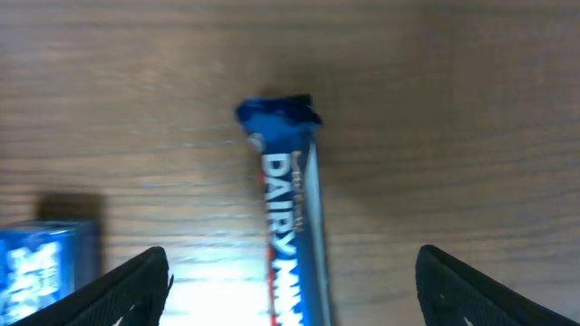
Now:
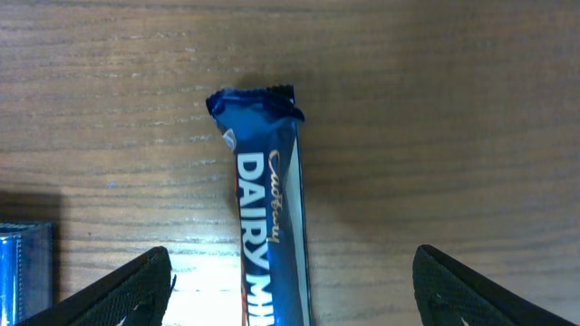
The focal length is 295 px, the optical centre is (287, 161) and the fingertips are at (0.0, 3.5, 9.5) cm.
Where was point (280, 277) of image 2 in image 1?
[303, 262]
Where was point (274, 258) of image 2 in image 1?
[298, 245]
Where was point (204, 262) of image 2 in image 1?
[231, 253]
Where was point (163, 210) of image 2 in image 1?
[195, 207]
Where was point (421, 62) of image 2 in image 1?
[426, 69]
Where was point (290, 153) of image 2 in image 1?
[307, 153]
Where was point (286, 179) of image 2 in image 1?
[306, 176]
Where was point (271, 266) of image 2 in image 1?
[297, 251]
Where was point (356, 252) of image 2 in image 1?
[369, 242]
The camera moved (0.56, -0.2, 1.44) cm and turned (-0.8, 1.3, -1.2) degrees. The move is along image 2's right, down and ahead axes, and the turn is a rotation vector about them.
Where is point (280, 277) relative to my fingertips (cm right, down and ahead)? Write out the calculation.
Same point in image 1: (303, 262)
Lens distortion: small
Corrected for the turn = (303, 262) rotated by (0.8, -1.3, 1.2) degrees = (294, 258)
Parallax in y = 258 - 277 = -19 px
Pixels from centre = 258 - 161 = 97 px
Depth = (focal length × move down - pixels from centre × move ahead) / parallax = (295 × (-0.2) - 97 × 1.44) / (-19) = (-59 - 139.68) / (-19) = -198.68 / (-19) = 10.5 cm
Right of the camera = (x - centre x) × depth / focal length = (280 - 287) × 10.5 / 295 = -0.2 cm
Down from the camera = (y - centre y) × depth / focal length = (277 - 161) × 10.5 / 295 = 4.1 cm
From the fingertips = (right, down, depth) - fingertips = (-0.2, 4.1, 10.5) - (0.0, 3.5, 9.5) = (-0.2, 0.6, 1.0) cm
Would the fingertips close on that exact spot? maybe
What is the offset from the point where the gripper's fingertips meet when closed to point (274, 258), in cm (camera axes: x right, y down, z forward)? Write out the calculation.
Same point in image 1: (298, 245)
Lens distortion: small
Corrected for the turn = (298, 245) rotated by (0.8, -1.3, 1.2) degrees = (290, 241)
Parallax in y = 241 - 258 = -17 px
Pixels from centre = 241 - 161 = 80 px
Depth = (focal length × move down - pixels from centre × move ahead) / parallax = (295 × (-0.2) - 80 × 1.44) / (-17) = (-59 - 115.2) / (-17) = -174.2 / (-17) = 10.2 cm
Right of the camera = (x - centre x) × depth / focal length = (274 - 287) × 10.2 / 295 = -0.4 cm
Down from the camera = (y - centre y) × depth / focal length = (258 - 161) × 10.2 / 295 = 3.4 cm
From the fingertips = (right, down, depth) - fingertips = (-0.4, 3.4, 10.2) - (0.0, 3.5, 9.5) = (-0.4, -0.1, 0.7) cm
Would the fingertips close on that exact spot? maybe
